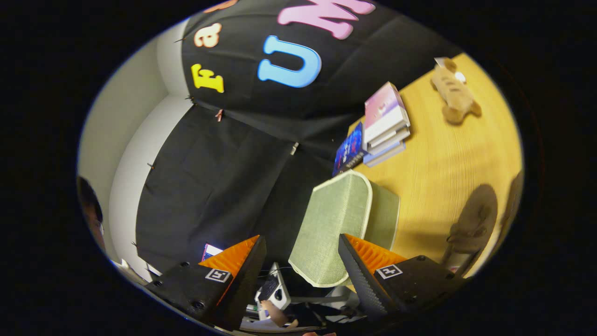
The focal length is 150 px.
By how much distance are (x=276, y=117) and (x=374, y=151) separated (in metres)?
0.870

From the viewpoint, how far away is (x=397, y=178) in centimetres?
38.7

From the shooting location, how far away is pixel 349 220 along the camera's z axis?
276mm

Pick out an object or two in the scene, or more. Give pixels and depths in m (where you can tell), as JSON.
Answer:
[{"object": "tan plush toy", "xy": [454, 93]}, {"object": "box", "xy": [338, 224], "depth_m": 0.275}, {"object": "blue book", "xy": [349, 149], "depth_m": 0.645}, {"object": "counter", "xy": [447, 168]}]

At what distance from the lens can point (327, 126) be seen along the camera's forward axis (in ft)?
3.398

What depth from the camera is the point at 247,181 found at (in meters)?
1.068

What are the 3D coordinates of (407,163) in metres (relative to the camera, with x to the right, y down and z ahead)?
(0.296, -0.035, 0.363)

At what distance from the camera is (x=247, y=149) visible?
113.3cm

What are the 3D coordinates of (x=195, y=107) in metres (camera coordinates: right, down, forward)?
(-1.077, -0.757, 1.103)

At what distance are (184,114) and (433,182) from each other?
1.821 metres

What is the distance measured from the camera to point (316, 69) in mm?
564

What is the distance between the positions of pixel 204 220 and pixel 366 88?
1379 mm

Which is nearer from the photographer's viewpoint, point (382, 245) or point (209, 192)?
point (382, 245)

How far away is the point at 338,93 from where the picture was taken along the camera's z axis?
69.1 centimetres

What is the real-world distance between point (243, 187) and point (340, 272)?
3.178 ft

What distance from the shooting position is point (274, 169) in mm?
1140

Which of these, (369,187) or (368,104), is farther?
(368,104)

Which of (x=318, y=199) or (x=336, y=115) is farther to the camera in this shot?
(x=336, y=115)
